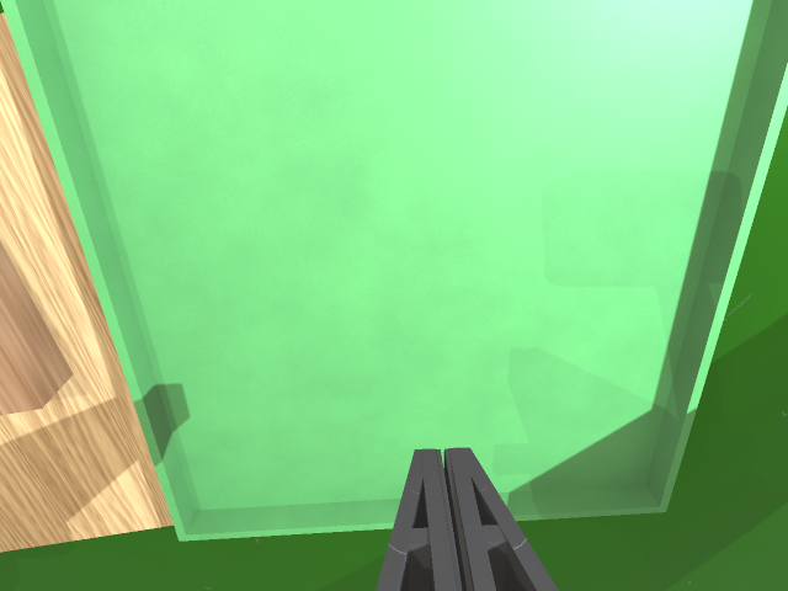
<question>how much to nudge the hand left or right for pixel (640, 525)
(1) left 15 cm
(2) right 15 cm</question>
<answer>2</answer>
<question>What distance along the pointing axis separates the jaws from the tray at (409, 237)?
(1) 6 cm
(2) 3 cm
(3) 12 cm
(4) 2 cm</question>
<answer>3</answer>
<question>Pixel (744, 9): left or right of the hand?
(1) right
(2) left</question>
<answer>1</answer>
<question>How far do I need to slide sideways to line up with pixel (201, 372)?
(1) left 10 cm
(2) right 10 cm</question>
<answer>1</answer>
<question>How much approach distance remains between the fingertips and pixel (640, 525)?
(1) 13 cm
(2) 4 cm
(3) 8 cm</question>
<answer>1</answer>
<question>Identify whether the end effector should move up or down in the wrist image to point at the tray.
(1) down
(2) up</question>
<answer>2</answer>
